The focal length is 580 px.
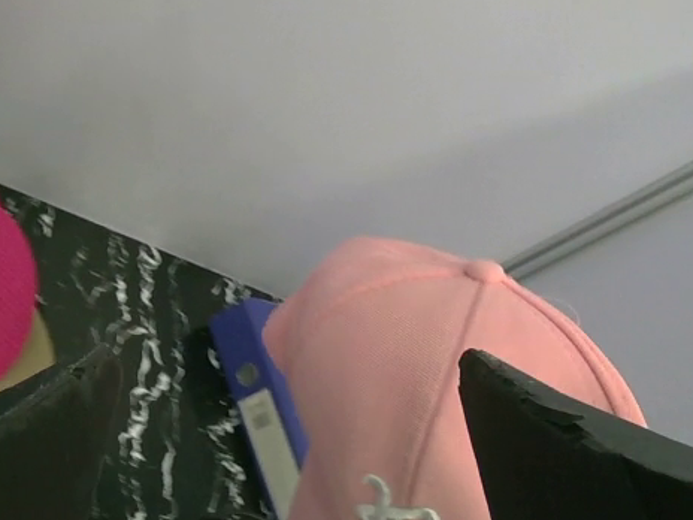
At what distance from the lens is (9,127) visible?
551mm

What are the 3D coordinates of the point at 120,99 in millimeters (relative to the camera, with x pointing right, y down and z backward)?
(-217, -154, -549)

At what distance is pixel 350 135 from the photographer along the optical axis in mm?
640

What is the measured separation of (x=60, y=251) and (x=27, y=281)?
9.34 inches

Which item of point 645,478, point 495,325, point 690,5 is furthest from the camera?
point 690,5

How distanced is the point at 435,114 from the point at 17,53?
40.7 cm

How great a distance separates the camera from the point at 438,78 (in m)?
0.60

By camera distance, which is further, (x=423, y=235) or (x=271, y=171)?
(x=423, y=235)

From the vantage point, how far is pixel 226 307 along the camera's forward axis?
2.570 feet

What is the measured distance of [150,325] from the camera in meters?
0.67

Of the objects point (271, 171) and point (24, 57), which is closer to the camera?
point (24, 57)

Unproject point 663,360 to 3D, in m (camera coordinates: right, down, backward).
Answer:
(0.394, 0.126, -0.748)

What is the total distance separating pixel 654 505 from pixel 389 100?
22.45 inches

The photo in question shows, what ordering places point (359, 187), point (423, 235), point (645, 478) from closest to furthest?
point (645, 478) < point (359, 187) < point (423, 235)

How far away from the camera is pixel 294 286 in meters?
0.87

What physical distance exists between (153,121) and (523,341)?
474mm

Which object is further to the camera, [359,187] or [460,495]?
[359,187]

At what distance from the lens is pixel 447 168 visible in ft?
2.33

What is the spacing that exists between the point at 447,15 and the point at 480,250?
399 millimetres

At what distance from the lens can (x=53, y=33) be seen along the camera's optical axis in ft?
1.58

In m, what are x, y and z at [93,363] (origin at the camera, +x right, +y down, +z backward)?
(-0.056, 0.023, -0.125)

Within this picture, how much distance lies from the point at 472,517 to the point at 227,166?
1.701ft

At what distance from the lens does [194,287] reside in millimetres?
755
